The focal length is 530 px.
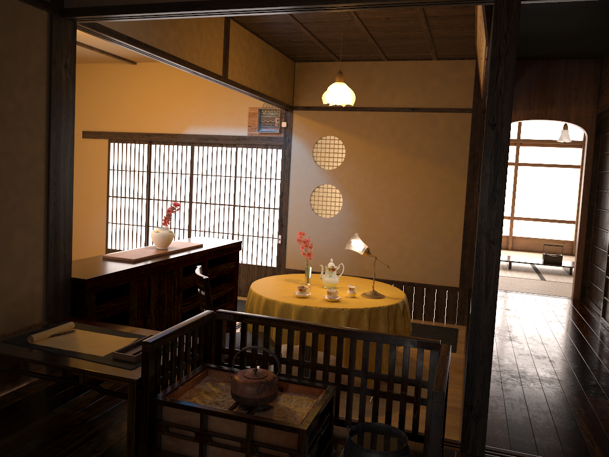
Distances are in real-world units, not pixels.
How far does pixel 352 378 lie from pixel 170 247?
7.66ft

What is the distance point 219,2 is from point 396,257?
4.30 metres

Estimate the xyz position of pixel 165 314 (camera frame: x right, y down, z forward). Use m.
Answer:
(-1.05, 0.76, 3.97)

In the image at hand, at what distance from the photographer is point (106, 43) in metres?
6.22

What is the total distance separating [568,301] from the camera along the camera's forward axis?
5.64 m

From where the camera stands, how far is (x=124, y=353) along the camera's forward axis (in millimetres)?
2413

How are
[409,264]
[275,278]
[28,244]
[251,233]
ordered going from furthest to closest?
[251,233] > [409,264] > [275,278] > [28,244]

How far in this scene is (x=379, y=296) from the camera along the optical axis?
13.8ft

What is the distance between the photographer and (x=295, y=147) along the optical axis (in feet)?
21.7

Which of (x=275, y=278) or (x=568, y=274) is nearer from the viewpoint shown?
(x=275, y=278)

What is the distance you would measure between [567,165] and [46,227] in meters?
9.07

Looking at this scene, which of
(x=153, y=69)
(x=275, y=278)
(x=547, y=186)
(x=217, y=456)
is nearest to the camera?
(x=217, y=456)

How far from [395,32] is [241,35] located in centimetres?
148

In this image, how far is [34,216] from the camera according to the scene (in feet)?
9.31

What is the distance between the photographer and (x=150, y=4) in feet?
8.97

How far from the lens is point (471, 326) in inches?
91.7

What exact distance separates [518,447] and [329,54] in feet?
15.3

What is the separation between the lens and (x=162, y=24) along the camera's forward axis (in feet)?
12.5

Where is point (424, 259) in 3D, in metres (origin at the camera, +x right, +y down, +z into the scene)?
(1.42, 0.55, 6.21)

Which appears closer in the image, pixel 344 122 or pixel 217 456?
pixel 217 456

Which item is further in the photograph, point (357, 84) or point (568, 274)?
point (568, 274)

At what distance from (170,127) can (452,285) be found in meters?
4.20

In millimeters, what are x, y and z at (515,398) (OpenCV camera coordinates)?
(1206, 1056, 3008)
